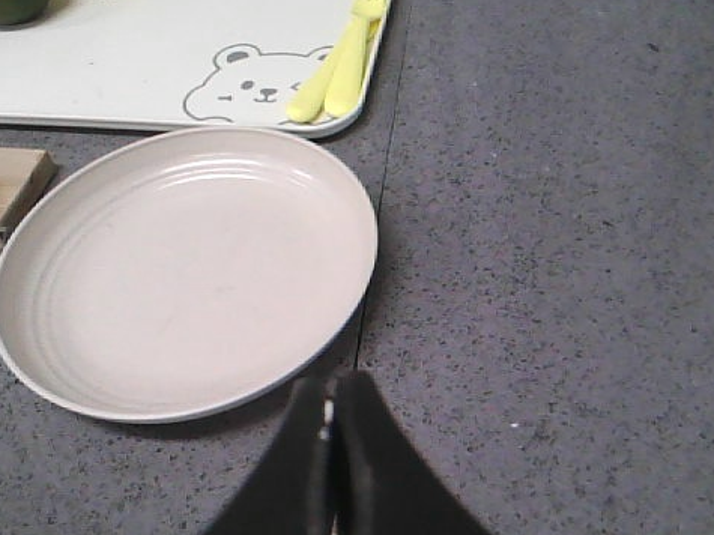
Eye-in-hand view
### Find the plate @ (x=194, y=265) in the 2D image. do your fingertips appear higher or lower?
lower

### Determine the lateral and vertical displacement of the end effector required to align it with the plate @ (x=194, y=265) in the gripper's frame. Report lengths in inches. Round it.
left 3 in; down 3 in

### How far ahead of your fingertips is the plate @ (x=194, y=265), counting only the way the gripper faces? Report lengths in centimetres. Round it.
27 cm

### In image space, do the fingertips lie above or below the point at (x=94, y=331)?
below

